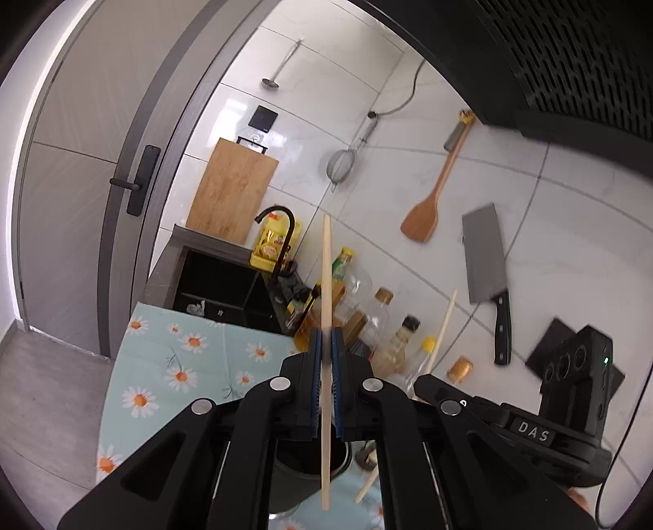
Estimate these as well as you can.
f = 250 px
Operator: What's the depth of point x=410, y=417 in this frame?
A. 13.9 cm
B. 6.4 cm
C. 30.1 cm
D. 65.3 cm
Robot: B
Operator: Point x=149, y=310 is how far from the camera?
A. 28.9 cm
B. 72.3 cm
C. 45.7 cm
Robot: C
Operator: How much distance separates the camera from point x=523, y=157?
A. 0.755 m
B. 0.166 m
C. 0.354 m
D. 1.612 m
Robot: C
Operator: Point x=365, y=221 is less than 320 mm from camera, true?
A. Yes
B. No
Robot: B
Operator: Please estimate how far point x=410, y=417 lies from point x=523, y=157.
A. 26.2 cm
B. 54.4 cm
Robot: B
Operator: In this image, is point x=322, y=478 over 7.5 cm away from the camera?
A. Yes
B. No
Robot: A
